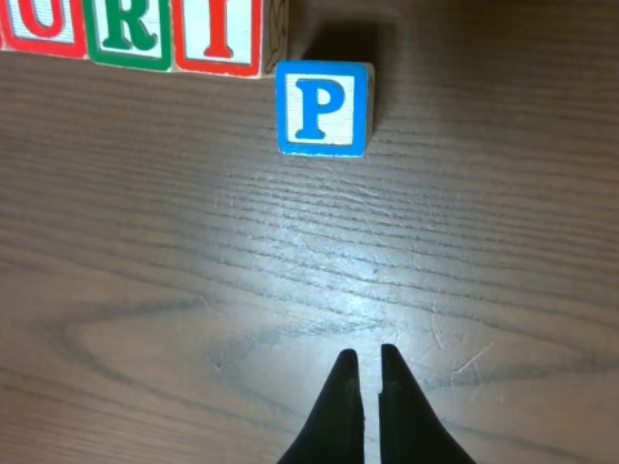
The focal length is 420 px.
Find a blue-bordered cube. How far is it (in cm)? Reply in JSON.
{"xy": [323, 88], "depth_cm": 13.4}
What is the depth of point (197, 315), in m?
0.21
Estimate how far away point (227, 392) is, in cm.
22.8
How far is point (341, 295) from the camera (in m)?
0.20
